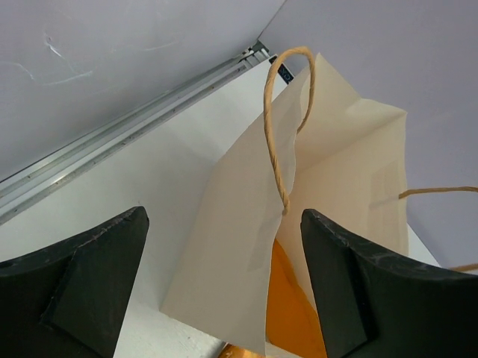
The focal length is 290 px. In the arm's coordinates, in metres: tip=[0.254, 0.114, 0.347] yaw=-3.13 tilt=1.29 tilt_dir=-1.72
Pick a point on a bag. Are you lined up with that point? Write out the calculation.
Bag: pixel (239, 246)
Going straight down, the gripper lands at: (121, 264)
Offset right in the image: about 0.067 m
Offset up in the image: about 0.002 m
Image right, in the arm's axes = (cos(yaw), sin(yaw)) = (cos(-3.13), sin(-3.13)) = (-1.000, -0.012)
Image up, in the arm's axes = (-sin(yaw), cos(yaw)) = (0.012, -1.000)
Move = offset right * image right + offset up * image up = 0.067 * (-1.000, -0.012) + 0.002 * (0.012, -1.000) = (-0.067, -0.003) m
Target = tip + move = (0.254, 0.114) + (-0.067, -0.003) = (0.187, 0.111) m
Distance to move = sqrt((-0.067)^2 + (-0.003)^2) = 0.067 m
Lined up (within 0.02 m)? 0.067 >= 0.02, so no
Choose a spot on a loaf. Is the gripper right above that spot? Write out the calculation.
Loaf: pixel (287, 313)
Going straight down, the gripper lands at: (121, 264)
Offset right in the image: about 0.136 m
Offset up in the image: about -0.058 m
Image right, in the arm's axes = (cos(yaw), sin(yaw)) = (cos(-3.13), sin(-3.13)) = (-1.000, -0.012)
Image up, in the arm's axes = (-sin(yaw), cos(yaw)) = (0.012, -1.000)
Move = offset right * image right + offset up * image up = 0.136 * (-1.000, -0.012) + (-0.058) * (0.012, -1.000) = (-0.137, 0.056) m
Target = tip + move = (0.254, 0.114) + (-0.137, 0.056) = (0.117, 0.170) m
Distance to move = sqrt((-0.137)^2 + 0.056^2) = 0.148 m
Lined up (within 0.02 m)? 0.148 >= 0.02, so no
